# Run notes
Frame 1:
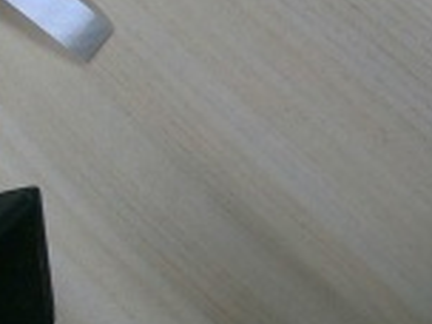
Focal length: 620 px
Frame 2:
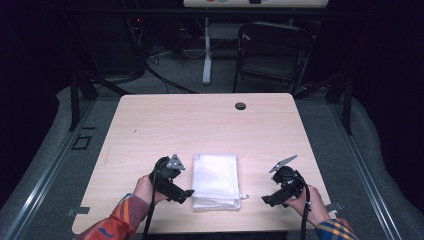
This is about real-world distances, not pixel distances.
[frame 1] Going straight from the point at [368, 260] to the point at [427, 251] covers 13 millimetres.
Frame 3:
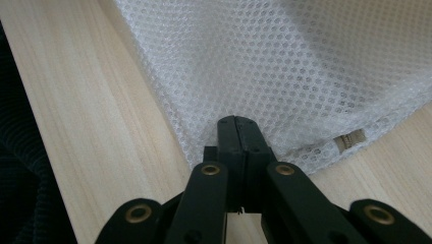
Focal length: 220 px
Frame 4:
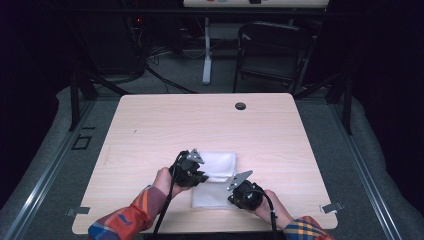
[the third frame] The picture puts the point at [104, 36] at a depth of 133 millimetres.
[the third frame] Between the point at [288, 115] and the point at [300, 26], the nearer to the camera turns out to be the point at [288, 115].
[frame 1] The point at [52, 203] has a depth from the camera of 143 millimetres.
